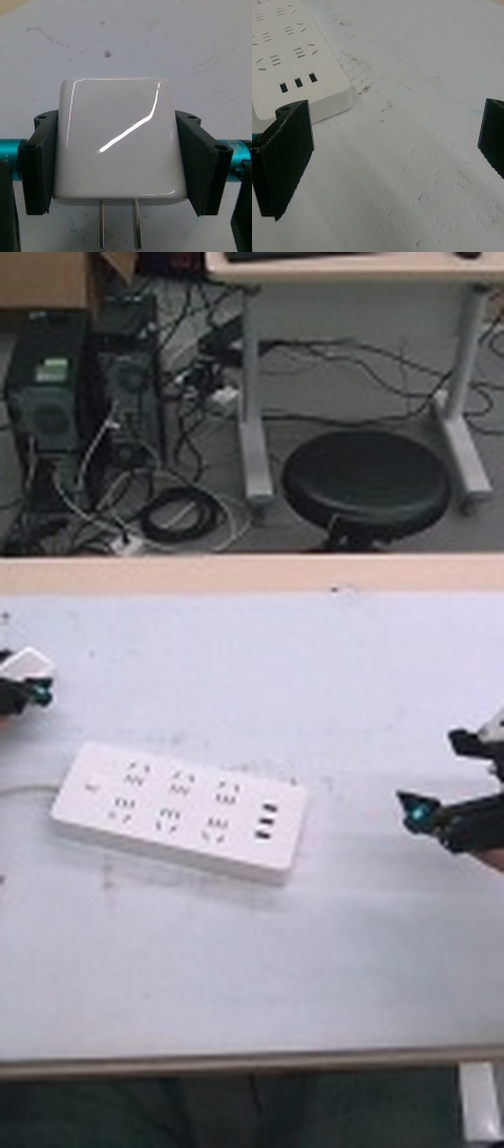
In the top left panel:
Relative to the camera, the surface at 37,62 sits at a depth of 16 cm.
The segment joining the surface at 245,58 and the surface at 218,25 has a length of 3 cm.
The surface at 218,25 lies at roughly 18 cm from the camera.
